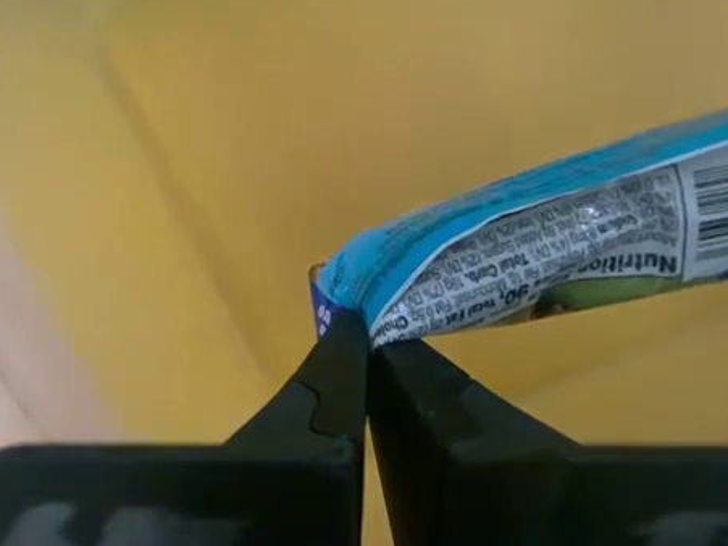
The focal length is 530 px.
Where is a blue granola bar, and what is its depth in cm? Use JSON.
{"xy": [565, 233], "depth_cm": 9.2}
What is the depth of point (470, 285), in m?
0.092
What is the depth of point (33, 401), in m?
0.168
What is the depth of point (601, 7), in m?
0.136
